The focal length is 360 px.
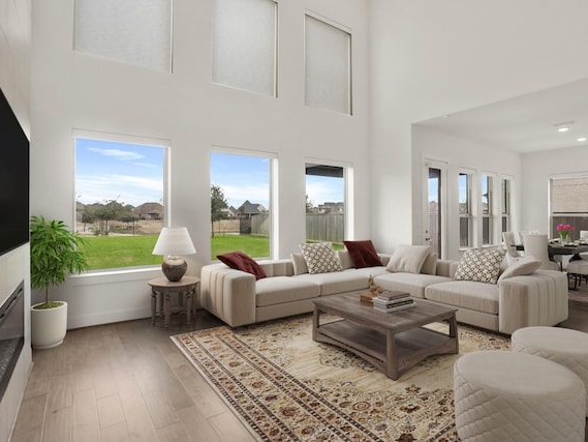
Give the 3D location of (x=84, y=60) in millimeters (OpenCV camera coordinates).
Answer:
(-2306, -1763, 3985)

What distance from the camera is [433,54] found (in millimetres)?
5463

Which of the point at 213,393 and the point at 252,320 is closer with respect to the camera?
the point at 213,393

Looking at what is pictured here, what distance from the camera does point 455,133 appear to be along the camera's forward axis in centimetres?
654

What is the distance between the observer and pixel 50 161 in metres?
3.81

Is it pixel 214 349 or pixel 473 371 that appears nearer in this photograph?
pixel 473 371

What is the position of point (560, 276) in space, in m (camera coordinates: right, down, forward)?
(2.85, 0.60, 3.76)

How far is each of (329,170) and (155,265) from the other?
10.6 feet

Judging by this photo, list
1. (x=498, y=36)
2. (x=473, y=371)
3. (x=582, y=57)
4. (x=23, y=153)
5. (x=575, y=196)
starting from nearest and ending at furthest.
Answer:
1. (x=473, y=371)
2. (x=23, y=153)
3. (x=582, y=57)
4. (x=498, y=36)
5. (x=575, y=196)

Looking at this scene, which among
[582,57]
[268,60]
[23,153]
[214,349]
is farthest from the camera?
[268,60]

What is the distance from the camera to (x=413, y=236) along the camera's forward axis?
591cm

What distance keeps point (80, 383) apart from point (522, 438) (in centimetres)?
283

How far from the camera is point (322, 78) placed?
618cm

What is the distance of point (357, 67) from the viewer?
6459 mm

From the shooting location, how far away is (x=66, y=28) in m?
3.90

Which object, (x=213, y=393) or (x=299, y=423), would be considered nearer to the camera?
(x=299, y=423)

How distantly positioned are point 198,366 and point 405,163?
454 cm

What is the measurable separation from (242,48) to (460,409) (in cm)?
514

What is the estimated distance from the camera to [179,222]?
15.1ft

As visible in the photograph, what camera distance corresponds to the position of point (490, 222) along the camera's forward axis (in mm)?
7900

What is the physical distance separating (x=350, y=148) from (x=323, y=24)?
2.18 meters

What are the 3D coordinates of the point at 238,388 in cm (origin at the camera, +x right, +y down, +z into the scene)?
(-39, 119, 255)

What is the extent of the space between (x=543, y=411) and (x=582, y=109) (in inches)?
205
